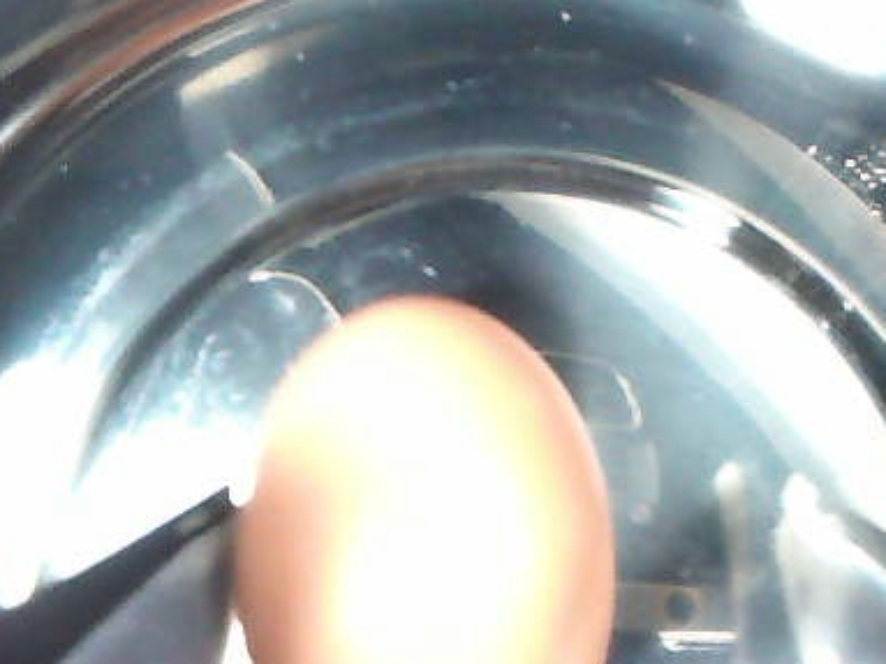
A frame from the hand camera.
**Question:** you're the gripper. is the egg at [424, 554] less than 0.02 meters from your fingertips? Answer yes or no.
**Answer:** No.

